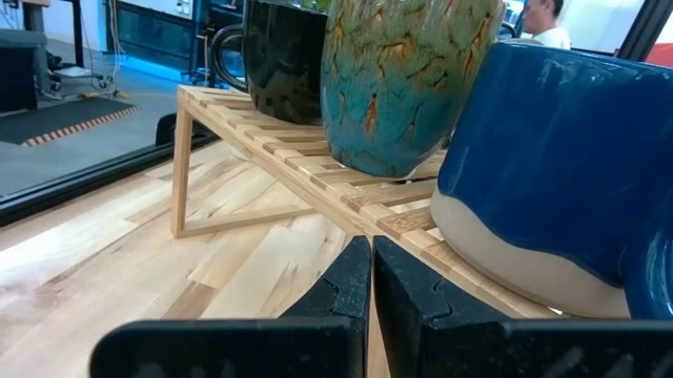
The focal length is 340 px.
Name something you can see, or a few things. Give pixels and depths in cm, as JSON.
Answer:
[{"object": "dark blue mug", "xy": [569, 180], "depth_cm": 13.3}]

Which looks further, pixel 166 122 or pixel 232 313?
pixel 166 122

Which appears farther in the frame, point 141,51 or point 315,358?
point 141,51

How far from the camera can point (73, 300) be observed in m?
0.279

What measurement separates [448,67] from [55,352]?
32.0 cm

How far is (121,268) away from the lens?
0.327 meters

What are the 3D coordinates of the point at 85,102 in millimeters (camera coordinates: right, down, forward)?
(-2663, -938, 3531)

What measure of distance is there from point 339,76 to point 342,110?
2.1cm

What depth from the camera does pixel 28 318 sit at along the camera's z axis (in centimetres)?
25.4

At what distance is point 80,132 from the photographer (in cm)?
277.7

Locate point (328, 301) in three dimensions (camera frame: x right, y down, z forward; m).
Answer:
(-0.002, 0.021, 0.064)

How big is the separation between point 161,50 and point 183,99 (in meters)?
5.580

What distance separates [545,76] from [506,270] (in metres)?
0.082

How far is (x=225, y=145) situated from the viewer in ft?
2.413

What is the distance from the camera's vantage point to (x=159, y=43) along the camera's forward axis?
192.57 inches

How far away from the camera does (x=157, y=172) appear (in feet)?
1.761

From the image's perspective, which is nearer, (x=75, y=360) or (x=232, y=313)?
(x=75, y=360)

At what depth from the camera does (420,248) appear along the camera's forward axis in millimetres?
162
